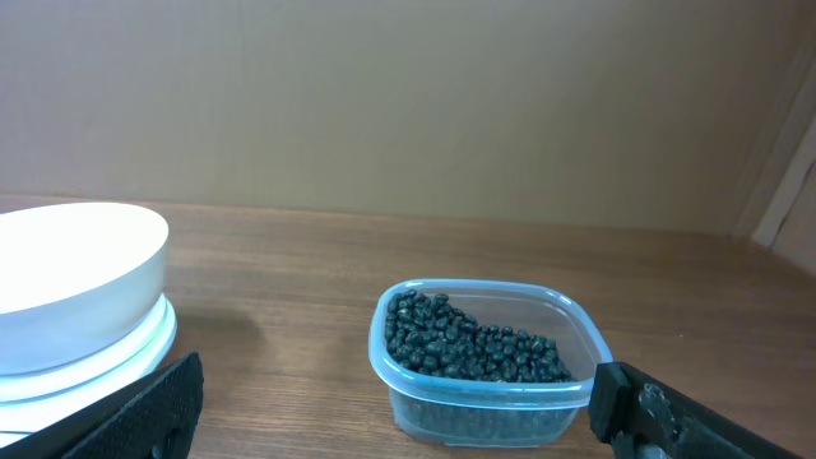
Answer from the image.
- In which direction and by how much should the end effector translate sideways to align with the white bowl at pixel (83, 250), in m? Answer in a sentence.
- Measured sideways from the fingers, the position of the white bowl at pixel (83, 250) is 0.289 meters to the left.
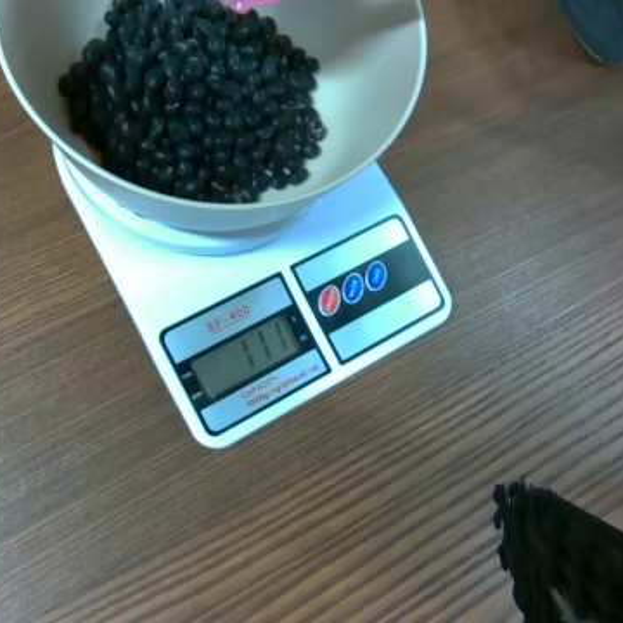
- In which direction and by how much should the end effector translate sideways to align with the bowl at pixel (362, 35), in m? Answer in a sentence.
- Measured sideways from the fingers, the position of the bowl at pixel (362, 35) is 0.051 meters to the right.
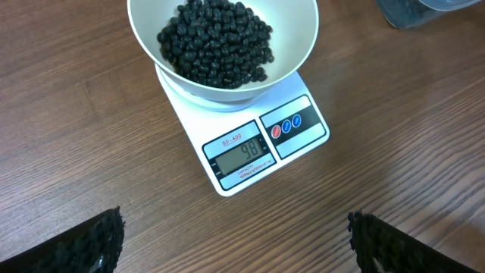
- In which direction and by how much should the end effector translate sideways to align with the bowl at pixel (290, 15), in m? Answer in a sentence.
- Measured sideways from the fingers, the position of the bowl at pixel (290, 15) is 0.050 meters to the right.
